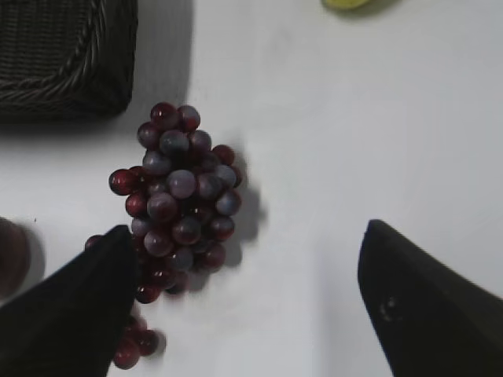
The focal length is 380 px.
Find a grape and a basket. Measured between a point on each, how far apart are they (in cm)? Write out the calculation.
Grape: at (181, 180), depth ~ 24.2 cm
Basket: at (74, 78), depth ~ 25.8 cm
Offset in the image plane ~ 9.9 cm
Depth offset = 25.8 - 24.2 = 1.6 cm
Distance = sqrt(offset in the image plane**2 + depth offset**2) = sqrt(9.9**2 + 1.6**2) = 10.0 cm
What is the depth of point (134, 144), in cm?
33.2
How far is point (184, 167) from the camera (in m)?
0.260
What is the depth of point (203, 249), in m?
0.264
